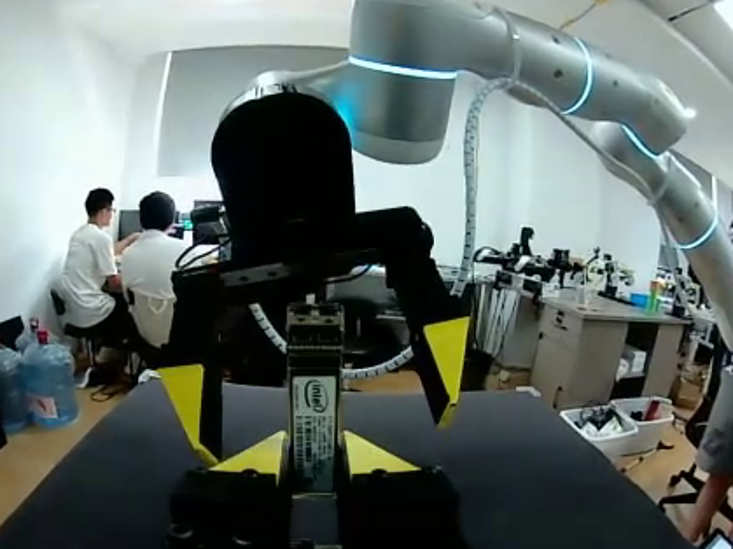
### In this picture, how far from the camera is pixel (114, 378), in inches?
73.9 in

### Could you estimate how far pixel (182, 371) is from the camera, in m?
0.126 m

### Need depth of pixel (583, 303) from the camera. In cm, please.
172.5 cm

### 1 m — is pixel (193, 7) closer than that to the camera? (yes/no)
no

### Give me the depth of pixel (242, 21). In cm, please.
222.6 cm

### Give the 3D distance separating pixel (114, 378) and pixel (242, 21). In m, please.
2.747 m

